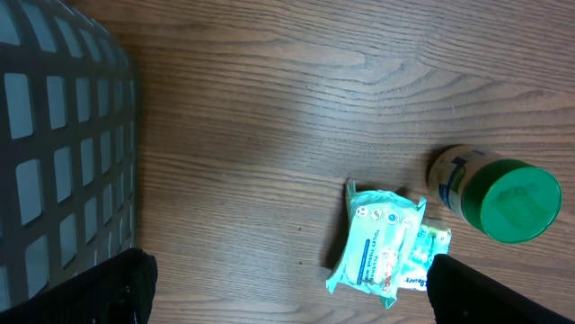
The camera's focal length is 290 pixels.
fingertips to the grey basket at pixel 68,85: 0.134 m
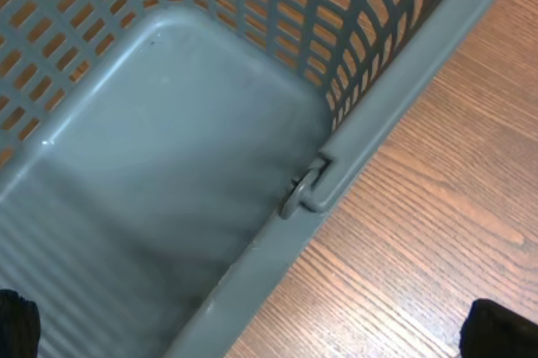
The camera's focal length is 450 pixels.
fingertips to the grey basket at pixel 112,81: 0.395 m
